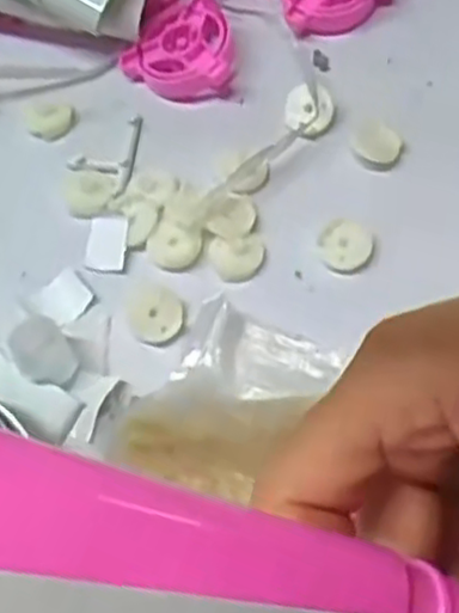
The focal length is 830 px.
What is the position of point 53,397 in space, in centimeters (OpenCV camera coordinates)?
(-6.9, 3.6, 33.1)

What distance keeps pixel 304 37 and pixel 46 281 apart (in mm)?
173

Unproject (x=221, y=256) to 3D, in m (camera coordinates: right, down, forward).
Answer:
(-0.003, -0.022, 0.354)

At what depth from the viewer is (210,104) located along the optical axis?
0.40m

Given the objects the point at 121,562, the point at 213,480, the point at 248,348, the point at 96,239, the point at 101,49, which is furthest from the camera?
the point at 101,49

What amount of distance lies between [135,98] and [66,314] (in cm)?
11.4

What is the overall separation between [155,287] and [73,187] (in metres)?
0.07

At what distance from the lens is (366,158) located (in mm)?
363

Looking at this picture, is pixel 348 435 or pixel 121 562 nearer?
pixel 121 562

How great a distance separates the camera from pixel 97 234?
36.8 centimetres

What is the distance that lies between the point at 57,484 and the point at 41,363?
0.20 m

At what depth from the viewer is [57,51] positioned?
409 mm

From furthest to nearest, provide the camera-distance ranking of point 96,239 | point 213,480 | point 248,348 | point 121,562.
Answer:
point 96,239
point 248,348
point 213,480
point 121,562

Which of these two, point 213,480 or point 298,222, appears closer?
point 213,480

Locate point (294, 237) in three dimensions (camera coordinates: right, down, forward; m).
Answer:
(0.028, -0.030, 0.355)

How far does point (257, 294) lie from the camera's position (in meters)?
0.35

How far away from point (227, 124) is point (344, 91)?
0.06m

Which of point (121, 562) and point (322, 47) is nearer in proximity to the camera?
point (121, 562)

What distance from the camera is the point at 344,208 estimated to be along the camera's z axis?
1.160 ft

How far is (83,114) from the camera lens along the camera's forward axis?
1.310ft

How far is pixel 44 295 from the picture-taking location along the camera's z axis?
0.36 m

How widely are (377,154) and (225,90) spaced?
0.08 m

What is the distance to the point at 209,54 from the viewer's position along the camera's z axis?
15.19 inches
